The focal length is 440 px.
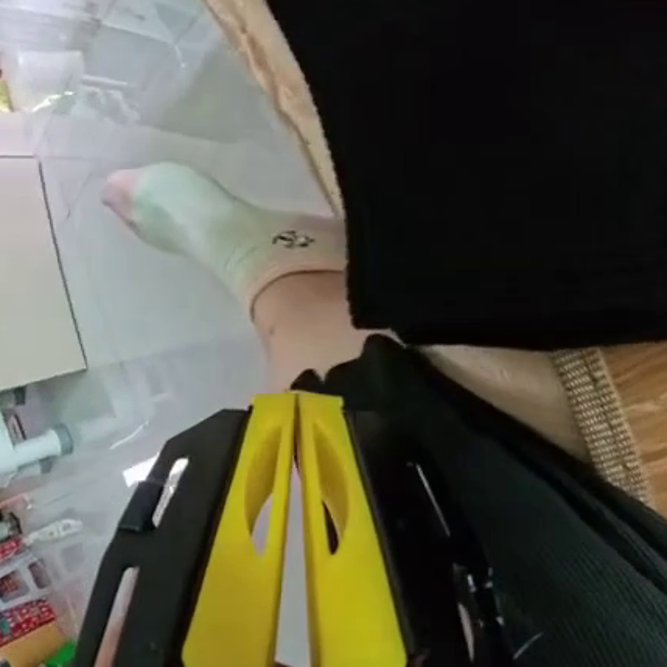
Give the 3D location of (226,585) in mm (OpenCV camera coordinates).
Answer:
(-18, 43, 66)

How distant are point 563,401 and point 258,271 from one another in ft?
0.778

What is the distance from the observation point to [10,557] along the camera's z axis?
8.741ft

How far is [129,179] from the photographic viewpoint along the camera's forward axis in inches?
14.82

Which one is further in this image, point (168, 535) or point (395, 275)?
point (395, 275)

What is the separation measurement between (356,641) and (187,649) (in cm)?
2.7

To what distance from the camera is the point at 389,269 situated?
155 millimetres

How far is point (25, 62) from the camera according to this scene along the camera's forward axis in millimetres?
1768

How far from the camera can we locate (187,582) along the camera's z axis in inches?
2.53

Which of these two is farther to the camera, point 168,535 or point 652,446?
point 652,446

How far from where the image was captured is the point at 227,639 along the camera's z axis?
5.6 centimetres

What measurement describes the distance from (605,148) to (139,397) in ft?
4.951

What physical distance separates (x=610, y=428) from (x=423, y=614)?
4.17 inches

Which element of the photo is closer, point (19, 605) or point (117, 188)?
point (117, 188)

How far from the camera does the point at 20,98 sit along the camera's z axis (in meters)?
1.733

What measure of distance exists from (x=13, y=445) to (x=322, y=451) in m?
2.158

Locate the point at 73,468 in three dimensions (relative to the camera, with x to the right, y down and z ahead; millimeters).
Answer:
(-1236, 612, 1787)

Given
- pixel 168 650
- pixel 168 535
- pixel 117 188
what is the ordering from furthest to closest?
pixel 117 188, pixel 168 535, pixel 168 650

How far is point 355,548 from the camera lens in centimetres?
7.6

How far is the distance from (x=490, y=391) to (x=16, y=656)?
4330mm

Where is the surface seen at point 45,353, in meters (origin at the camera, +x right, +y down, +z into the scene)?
(-1.049, 0.042, 1.398)

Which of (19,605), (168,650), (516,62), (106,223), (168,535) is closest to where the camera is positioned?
(168,650)

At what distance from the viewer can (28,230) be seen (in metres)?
1.476
